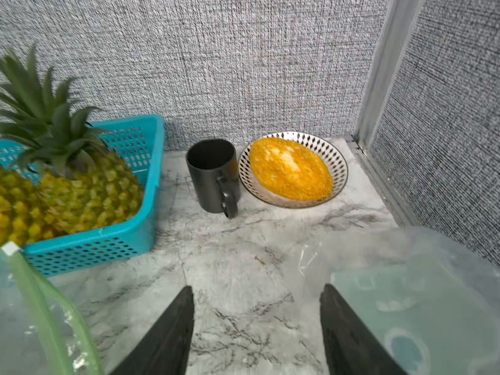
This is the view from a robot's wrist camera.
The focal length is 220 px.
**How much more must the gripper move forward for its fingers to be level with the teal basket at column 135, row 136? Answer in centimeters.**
35.9 cm

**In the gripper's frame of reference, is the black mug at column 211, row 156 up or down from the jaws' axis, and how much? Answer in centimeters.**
Down 5.8 cm

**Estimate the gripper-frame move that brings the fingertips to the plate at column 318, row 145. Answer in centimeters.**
Right 12.9 cm, down 6.9 cm, forward 39.2 cm

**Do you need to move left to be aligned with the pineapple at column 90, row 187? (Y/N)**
Y

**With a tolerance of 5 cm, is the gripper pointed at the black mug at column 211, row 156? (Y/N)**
N

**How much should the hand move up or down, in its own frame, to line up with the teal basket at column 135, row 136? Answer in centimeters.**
Down 4.1 cm

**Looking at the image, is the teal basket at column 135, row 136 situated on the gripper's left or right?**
Left

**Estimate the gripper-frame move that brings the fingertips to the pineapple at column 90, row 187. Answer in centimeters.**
Left 20.2 cm, down 3.9 cm, forward 16.1 cm

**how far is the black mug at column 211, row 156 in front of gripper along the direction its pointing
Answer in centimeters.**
30.3 cm

